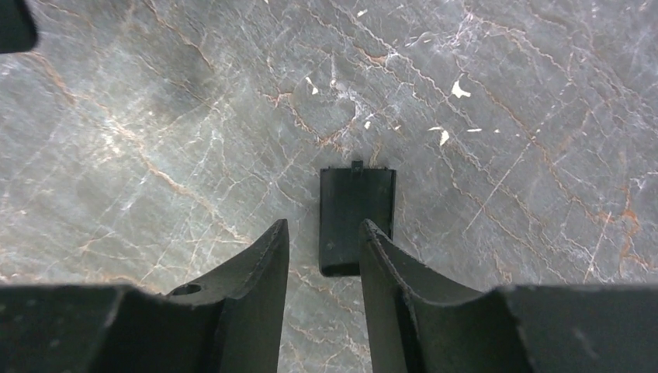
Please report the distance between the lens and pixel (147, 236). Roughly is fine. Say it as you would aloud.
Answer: Seventeen centimetres
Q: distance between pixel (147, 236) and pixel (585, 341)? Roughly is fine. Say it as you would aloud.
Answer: Eighteen centimetres
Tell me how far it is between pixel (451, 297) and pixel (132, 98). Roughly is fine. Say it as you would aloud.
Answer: Sixteen centimetres
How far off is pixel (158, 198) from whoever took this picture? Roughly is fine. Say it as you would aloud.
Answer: Sixteen centimetres
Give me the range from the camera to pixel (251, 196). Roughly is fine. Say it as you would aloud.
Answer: Seventeen centimetres
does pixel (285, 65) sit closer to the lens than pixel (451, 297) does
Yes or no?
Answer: No
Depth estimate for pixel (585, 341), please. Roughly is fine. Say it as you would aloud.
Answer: Three centimetres
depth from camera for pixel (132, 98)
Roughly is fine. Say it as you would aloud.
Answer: Sixteen centimetres
